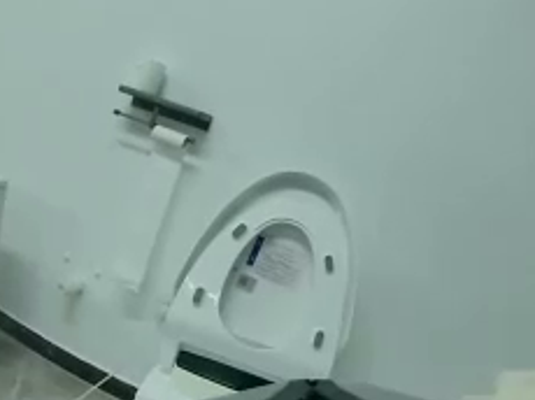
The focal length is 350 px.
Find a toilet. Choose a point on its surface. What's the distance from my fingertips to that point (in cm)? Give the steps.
Where the fingertips would meet: pixel (329, 378), depth ~ 11.0 cm
Toilet: pixel (264, 303), depth ~ 84.8 cm
Forward = object depth - fingertip depth = 84.8 - 11.0 = 73.8 cm
Right of the fingertips ~ -11.0 cm
Down from the fingertips ~ 15.9 cm
Distance = sqrt(forward**2 + right**2 + down**2) = sqrt(73.8**2 + (-11.0)**2 + 15.9**2) = 76.3 cm
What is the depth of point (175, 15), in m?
0.995
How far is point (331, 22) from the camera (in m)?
0.964
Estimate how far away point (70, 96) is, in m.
1.045
